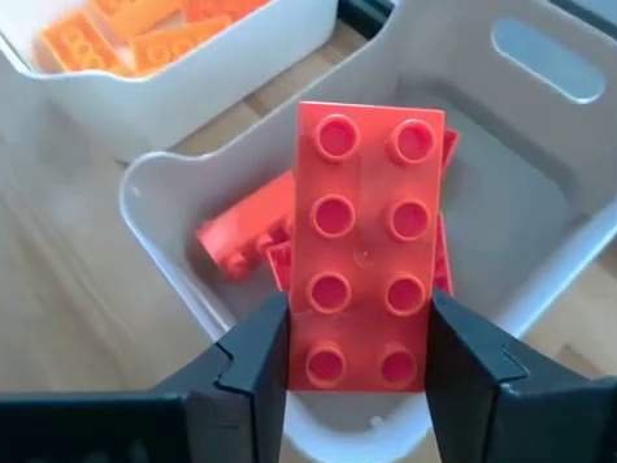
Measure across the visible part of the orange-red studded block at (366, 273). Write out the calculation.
True span ≈ 6.0 cm
Endpoints: (360, 391), (375, 105)
Span in the image = √((375 − 360)² + (391 − 105)²) = 286 px
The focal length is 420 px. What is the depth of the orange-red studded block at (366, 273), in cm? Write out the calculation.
Distance from the camera = focal length × true span / span in the image = 420 × 6.0 / 286 = 8.8 cm
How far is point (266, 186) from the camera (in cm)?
20.6
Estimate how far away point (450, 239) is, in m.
0.224
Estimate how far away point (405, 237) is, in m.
0.086
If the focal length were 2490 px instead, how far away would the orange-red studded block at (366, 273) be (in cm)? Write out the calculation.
Distance from the camera = focal length × true span / span in the image = 2490 × 6.0 / 286 = 52.2 cm
